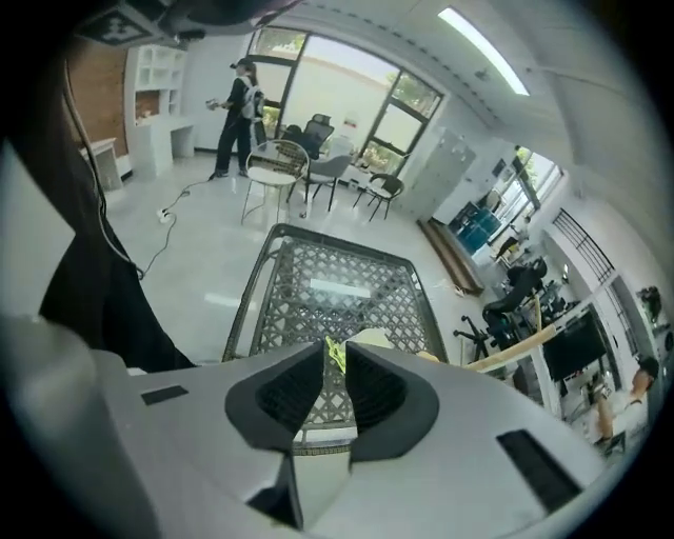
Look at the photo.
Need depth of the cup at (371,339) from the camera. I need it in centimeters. approx. 27.9 cm
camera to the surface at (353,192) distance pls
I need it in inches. approx. 114.3 in
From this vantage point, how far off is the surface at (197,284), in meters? approx. 0.890 m
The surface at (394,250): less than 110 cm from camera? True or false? false
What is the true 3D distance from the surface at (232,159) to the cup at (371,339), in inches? approx. 140.1 in
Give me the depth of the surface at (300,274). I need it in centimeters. approx. 47.1 cm
